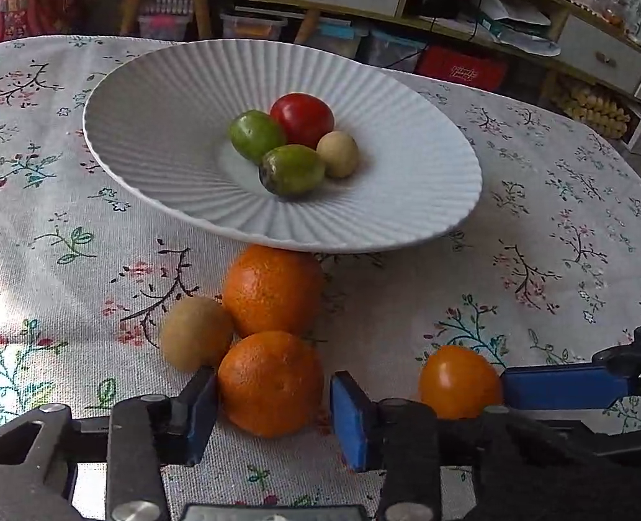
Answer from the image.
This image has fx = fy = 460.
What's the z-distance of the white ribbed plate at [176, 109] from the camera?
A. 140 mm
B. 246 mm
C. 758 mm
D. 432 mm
B
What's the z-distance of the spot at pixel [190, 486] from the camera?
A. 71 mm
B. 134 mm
B
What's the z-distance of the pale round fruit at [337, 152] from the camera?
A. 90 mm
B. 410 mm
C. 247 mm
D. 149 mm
C
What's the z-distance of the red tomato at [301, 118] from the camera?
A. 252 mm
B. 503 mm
A
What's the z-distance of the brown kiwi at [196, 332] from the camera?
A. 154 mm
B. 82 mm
A
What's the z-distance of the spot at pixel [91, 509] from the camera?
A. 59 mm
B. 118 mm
B
